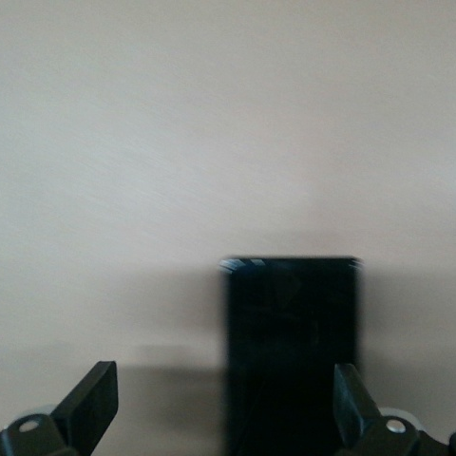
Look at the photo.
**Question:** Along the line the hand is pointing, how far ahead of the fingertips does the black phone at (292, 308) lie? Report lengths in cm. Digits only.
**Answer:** 0.6

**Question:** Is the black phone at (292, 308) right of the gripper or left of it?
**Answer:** right

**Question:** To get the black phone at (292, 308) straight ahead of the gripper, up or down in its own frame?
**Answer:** up

